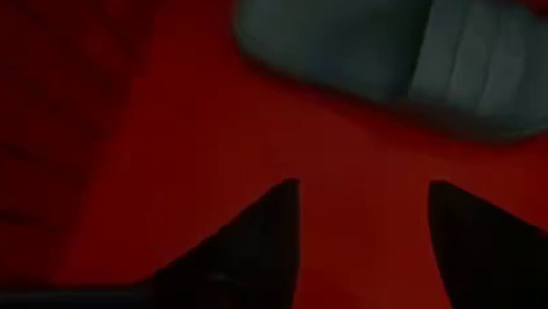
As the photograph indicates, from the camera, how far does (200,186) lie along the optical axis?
1.000 ft

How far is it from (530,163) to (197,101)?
0.810 ft

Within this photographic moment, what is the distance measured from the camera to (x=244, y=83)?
0.325 meters

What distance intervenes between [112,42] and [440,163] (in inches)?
9.17

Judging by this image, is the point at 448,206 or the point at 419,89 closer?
the point at 448,206

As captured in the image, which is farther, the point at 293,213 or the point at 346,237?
the point at 346,237

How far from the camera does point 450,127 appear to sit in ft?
0.938

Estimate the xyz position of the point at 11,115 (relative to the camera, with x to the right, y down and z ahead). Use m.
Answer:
(-0.120, -0.018, 0.211)

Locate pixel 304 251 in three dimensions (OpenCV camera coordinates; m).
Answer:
(0.021, 0.064, 0.286)

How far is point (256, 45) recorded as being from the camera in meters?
0.314

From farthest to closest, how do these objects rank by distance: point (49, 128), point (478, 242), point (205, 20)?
point (205, 20) → point (49, 128) → point (478, 242)

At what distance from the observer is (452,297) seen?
0.090m

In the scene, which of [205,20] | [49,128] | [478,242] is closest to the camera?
[478,242]

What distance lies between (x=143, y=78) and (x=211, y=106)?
53 millimetres

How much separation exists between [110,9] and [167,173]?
112 mm

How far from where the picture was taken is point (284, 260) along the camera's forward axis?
3.37 inches

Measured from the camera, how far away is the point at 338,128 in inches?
12.15

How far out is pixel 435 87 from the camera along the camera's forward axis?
0.259 m

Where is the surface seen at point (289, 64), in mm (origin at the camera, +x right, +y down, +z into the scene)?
(12, -66, 309)

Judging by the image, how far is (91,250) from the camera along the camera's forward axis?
0.965ft

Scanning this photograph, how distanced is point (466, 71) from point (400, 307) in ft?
0.512

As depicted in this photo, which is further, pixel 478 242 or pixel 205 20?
pixel 205 20
